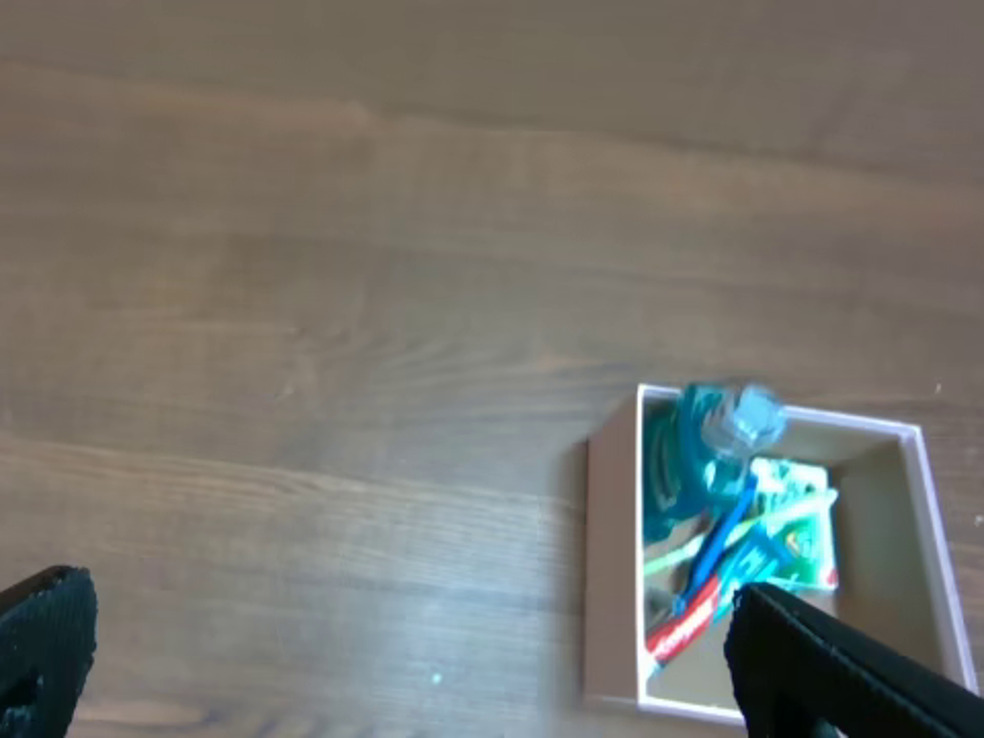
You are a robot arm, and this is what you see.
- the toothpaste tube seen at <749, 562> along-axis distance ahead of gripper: 27.7cm
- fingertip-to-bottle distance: 32.1cm
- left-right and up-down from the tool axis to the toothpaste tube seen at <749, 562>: right by 23.2cm and down by 24.4cm
